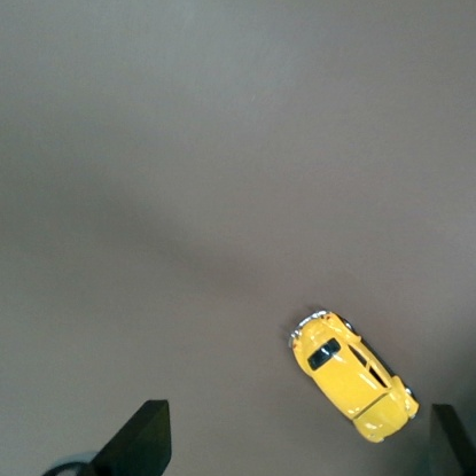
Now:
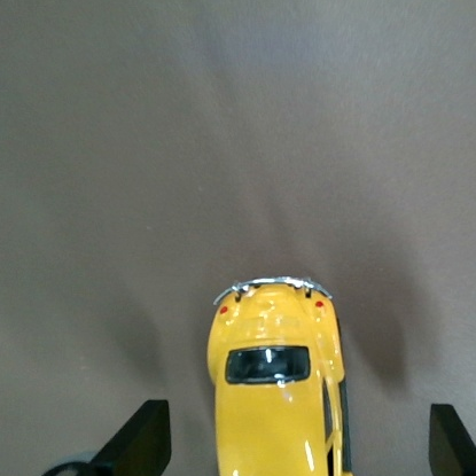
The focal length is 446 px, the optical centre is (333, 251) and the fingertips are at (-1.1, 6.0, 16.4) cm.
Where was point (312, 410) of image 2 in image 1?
[351, 359]
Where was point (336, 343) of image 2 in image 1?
[346, 329]
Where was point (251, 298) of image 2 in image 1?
[303, 334]
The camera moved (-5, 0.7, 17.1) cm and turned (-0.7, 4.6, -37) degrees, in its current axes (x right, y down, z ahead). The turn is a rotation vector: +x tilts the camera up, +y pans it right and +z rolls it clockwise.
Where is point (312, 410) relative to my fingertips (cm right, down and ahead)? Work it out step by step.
In image 1: (351, 359)
Lens distortion: small
Without the rotation = (351, 359) rotated by (0.7, -4.6, 37) degrees = (250, 332)
Parallax in y = 332 - 410 = -78 px
Pixels from centre = 332 - 251 = 81 px
Depth = (focal length * move down - pixels from centre * move ahead) / parallax = (446 * 0.7 - 81 * 17.1) / (-78) = (312.2 - 1385.1) / (-78) = -1072.9 / (-78) = 13.8 cm
Right of the camera = (x - centre x) * depth / focal length = (312 - 333) * 13.8 / 446 = -0.6 cm
Down from the camera = (y - centre y) * depth / focal length = (410 - 251) * 13.8 / 446 = 4.9 cm
From the fingertips = (right, down, depth) - fingertips = (-0.6, 4.9, 13.8) - (-1.1, 6.0, 16.4) = (0.5, -1.1, -2.6) cm
If I closed now, would that point be between the fingertips? maybe
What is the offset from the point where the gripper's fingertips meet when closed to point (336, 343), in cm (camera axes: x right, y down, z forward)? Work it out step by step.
In image 1: (346, 329)
Lens distortion: small
Without the rotation = (346, 329) rotated by (0.7, -4.6, 37) degrees = (265, 305)
Parallax in x = 265 - 336 = -71 px
Pixels from centre = 265 - 333 = -68 px
Depth = (focal length * move right - pixels from centre * move ahead) / parallax = (446 * (-5) - (-68) * 17.1) / (-71) = (-2230 - (-1162.8)) / (-71) = -1067.2 / (-71) = 15.0 cm
Right of the camera = (x - centre x) * depth / focal length = (336 - 333) * 15.0 / 446 = 0.1 cm
Down from the camera = (y - centre y) * depth / focal length = (343 - 251) * 15.0 / 446 = 3.1 cm
From the fingertips = (right, down, depth) - fingertips = (0.1, 3.1, 15.0) - (-1.1, 6.0, 16.4) = (1.2, -2.9, -1.4) cm
If I closed now, would that point be between the fingertips? no
